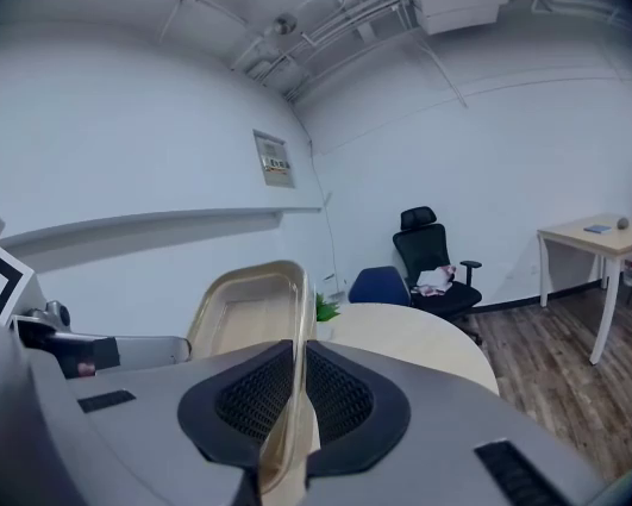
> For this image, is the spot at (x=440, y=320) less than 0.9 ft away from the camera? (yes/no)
no
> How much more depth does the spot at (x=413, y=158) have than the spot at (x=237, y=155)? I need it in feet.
1.2 ft
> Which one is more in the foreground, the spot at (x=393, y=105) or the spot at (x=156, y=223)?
the spot at (x=156, y=223)
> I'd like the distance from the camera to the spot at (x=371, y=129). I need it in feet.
5.4 ft
